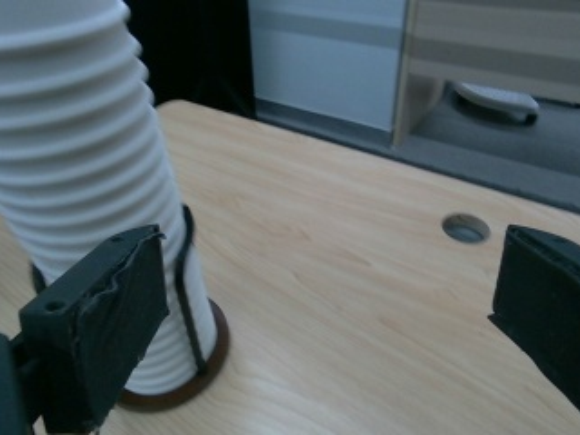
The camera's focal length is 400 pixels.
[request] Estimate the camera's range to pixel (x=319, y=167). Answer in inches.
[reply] 20.7 in
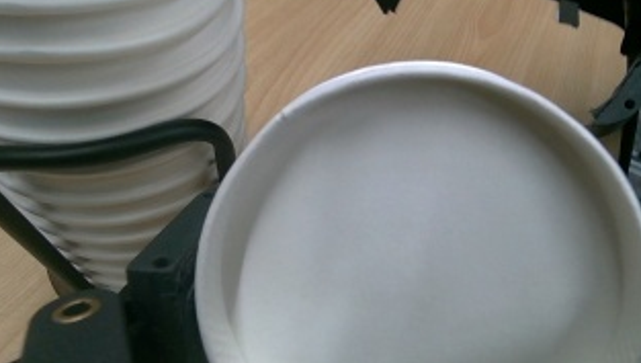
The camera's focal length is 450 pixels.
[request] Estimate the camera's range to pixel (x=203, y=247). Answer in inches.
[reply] 2.9 in
